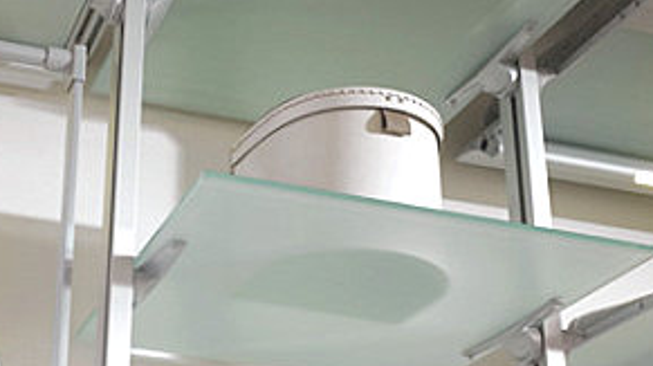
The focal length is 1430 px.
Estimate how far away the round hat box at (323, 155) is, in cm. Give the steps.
Edge pixels: (231, 153), (442, 187)
Actual span ≈ 19.2 cm
Apparent span = √((442 − 231)² + (187 − 153)²) = 214 px
Depth = focal length × actual span / apparent span = 1430 × 19.2 / 214 = 128.3 cm
